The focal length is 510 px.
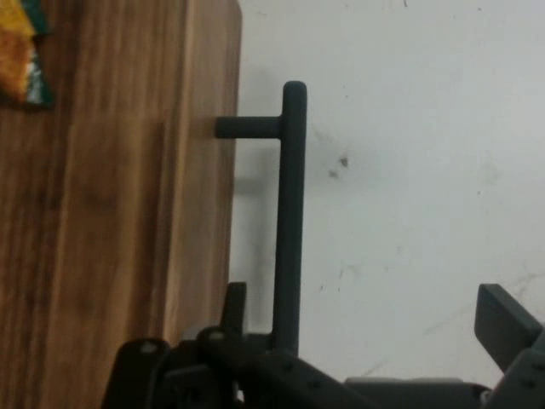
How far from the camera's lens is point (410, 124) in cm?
37.7

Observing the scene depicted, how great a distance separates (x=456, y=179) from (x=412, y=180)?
0.097 feet

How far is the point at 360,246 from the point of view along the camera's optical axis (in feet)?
1.204

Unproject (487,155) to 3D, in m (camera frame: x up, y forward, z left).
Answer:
(0.034, 0.366, -0.151)

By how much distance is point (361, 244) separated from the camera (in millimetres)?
367

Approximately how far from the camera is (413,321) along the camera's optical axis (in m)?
0.354

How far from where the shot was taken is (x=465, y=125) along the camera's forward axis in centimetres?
37.2

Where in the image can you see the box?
(110,212)

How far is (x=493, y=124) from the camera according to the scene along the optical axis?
369 mm

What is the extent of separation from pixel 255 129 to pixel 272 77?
9.1 centimetres

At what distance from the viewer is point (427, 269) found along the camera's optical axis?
359 mm

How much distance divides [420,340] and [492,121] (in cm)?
16.3

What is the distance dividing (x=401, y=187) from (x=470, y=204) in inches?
1.89

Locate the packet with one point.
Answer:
(20, 52)

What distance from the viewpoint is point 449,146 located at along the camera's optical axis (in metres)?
0.371

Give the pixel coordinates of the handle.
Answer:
(292, 221)

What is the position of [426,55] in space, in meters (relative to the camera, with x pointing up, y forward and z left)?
(0.110, 0.384, -0.113)
